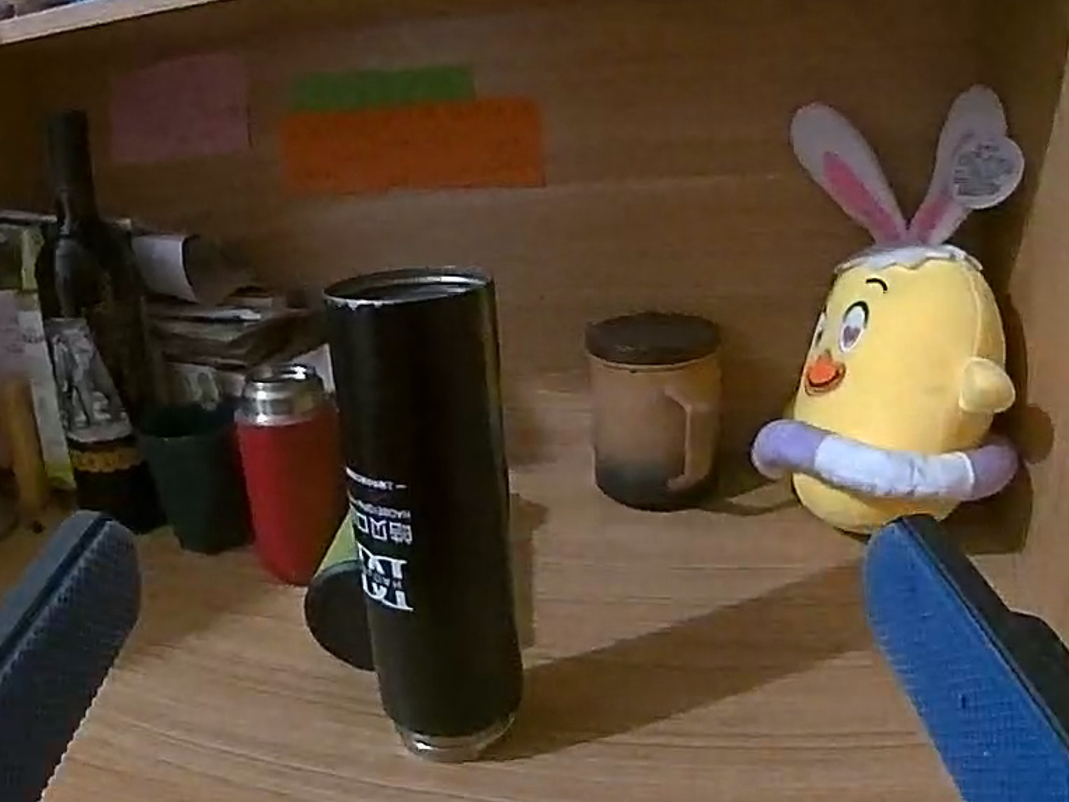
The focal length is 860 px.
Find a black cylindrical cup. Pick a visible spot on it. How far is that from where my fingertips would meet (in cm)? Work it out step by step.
Where the fingertips would meet: pixel (505, 520), depth ≈ 12.9 cm
Black cylindrical cup: pixel (410, 334), depth ≈ 29.6 cm
Forward = object depth - fingertip depth = 29.6 - 12.9 = 16.7 cm
Right of the fingertips ≈ -3.2 cm
Down from the fingertips ≈ -1.9 cm
Total distance = √(forward² + right² + down²) = √(16.7² + (-3.2)² + (-1.9)²) = 17.1 cm
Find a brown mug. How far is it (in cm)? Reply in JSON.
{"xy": [657, 379], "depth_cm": 53.3}
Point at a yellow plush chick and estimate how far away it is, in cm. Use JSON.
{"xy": [906, 354], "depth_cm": 43.8}
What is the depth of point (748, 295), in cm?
60.2
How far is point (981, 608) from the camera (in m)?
0.082
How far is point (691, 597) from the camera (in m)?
0.453
